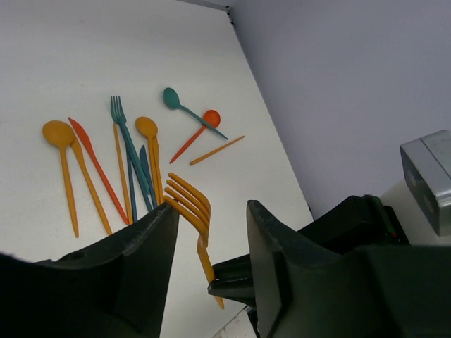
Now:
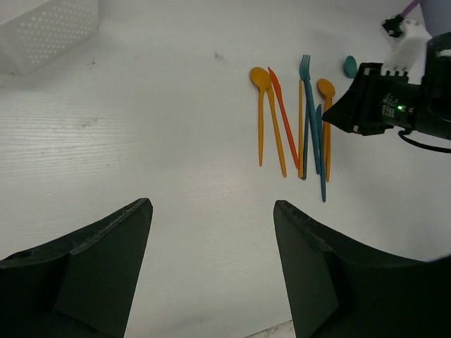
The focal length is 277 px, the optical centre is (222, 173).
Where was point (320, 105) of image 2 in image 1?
[143, 147]
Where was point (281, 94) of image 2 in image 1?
[91, 146]
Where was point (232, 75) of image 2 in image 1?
[15, 137]
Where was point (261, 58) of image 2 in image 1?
[57, 109]
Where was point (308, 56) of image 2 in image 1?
[117, 97]
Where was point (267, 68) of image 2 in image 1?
[67, 119]
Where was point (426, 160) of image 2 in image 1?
[263, 172]
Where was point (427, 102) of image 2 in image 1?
moved
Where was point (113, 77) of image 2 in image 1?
out of view
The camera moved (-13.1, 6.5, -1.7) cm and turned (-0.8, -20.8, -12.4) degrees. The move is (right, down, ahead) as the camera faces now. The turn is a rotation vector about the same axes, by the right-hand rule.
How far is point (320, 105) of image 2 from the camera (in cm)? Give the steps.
Match in image 1: (143, 147)
Lens distortion: small
Without the rotation = (143, 147) rotated by (0.8, 20.8, 12.4) degrees = (252, 139)
Parallax in x = 252 - 320 = -68 px
Pixels from centre = 252 - 222 = 30 px
Depth = (focal length * move right - pixels from centre * move ahead) / parallax = (277 * (-13.1) - 30 * (-1.7)) / (-68) = (-3628.7 - (-51)) / (-68) = -3577.7 / (-68) = 52.6 cm
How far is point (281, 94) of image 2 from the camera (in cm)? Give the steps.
Match in image 1: (91, 146)
Lens distortion: small
Without the rotation = (91, 146) rotated by (0.8, 20.8, 12.4) degrees = (208, 130)
Parallax in x = 208 - 281 = -73 px
Pixels from centre = 208 - 222 = -14 px
Depth = (focal length * move right - pixels from centre * move ahead) / parallax = (277 * (-13.1) - (-14) * (-1.7)) / (-73) = (-3628.7 - 23.8) / (-73) = -3652.5 / (-73) = 50.0 cm
